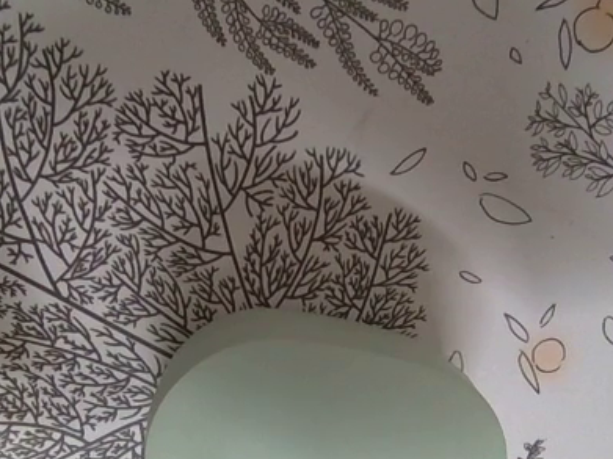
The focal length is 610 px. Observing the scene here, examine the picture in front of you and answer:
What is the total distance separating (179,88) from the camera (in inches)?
4.15

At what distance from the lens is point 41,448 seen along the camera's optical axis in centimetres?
11.1

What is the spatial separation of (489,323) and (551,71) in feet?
0.16

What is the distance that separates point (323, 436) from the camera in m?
0.09

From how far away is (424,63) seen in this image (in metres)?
0.11

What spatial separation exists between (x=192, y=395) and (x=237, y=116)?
48 millimetres

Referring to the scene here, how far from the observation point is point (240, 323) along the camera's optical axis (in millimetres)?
102

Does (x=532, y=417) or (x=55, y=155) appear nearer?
(x=55, y=155)

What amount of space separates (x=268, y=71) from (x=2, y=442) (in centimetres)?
8.5

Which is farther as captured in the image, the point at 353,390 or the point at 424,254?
the point at 424,254

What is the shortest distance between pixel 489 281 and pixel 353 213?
31mm

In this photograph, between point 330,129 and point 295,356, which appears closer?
point 295,356

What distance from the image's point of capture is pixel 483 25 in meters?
0.11

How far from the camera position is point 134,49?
103mm

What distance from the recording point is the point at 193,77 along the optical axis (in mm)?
106

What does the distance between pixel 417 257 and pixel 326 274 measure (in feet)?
0.06

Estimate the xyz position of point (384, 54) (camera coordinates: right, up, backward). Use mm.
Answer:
(14, 31, -110)

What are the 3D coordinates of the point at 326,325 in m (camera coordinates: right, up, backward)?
(0.003, -0.016, -0.102)

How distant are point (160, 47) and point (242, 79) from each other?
15 mm

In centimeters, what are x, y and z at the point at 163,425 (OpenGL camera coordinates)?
(-2.2, -3.0, -8.9)

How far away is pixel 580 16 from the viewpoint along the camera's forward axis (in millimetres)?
115
